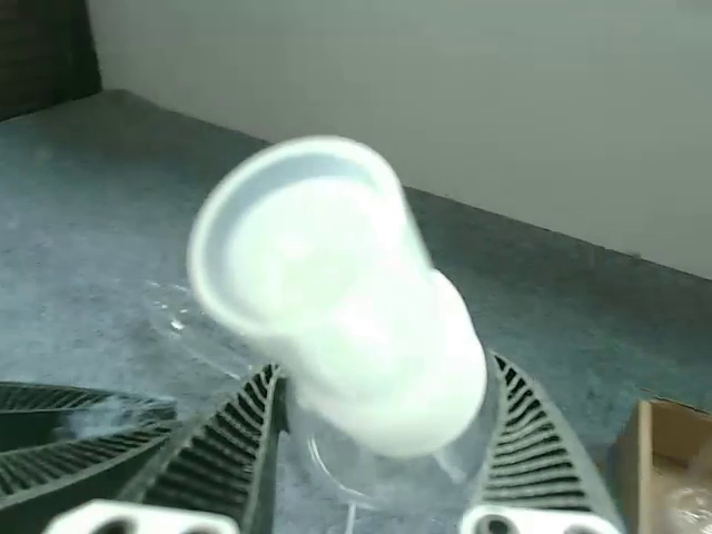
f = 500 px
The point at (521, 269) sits 42.7 centimetres from the camera.
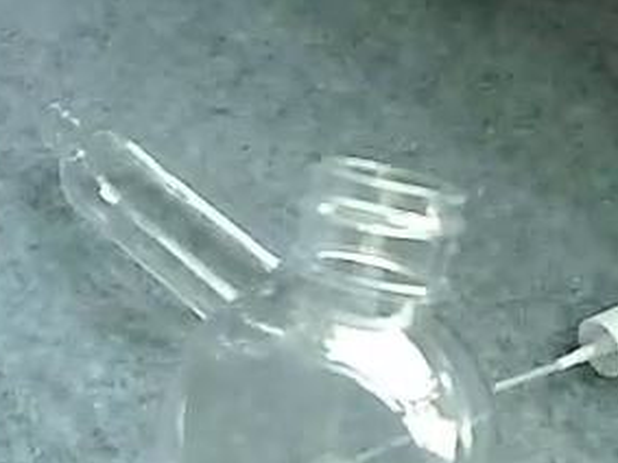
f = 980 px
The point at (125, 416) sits 34.6 centimetres from the camera.
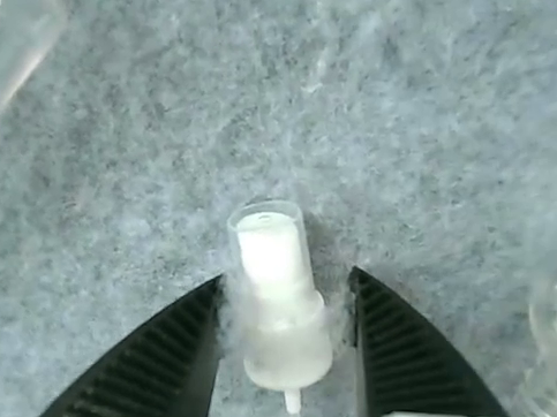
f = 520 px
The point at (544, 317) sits 14.3 centimetres from the camera.
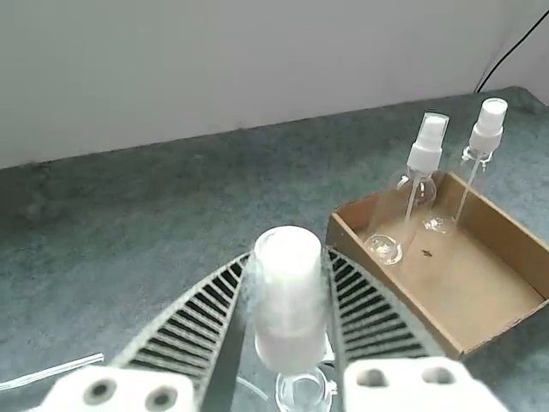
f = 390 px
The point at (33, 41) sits 35.2 centimetres from the camera.
